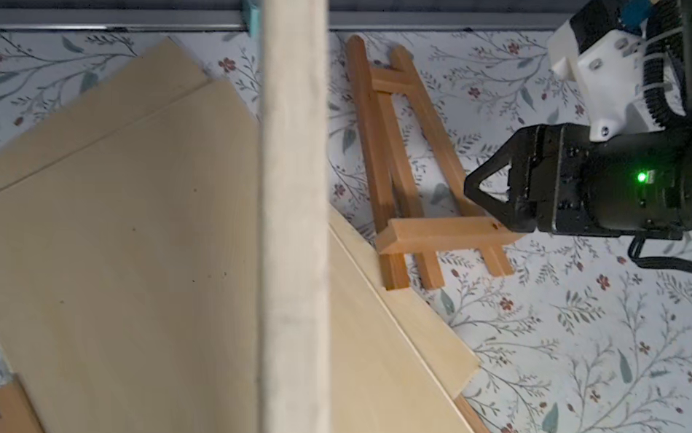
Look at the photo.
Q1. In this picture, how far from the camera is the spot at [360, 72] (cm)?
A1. ~55.7 cm

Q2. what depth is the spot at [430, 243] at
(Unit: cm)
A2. ~47.5 cm

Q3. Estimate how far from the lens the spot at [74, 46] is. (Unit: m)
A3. ~0.514 m

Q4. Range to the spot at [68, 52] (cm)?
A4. ~51.0 cm

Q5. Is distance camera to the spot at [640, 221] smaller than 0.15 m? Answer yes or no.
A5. no

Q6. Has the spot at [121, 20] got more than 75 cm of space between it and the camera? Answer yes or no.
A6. no

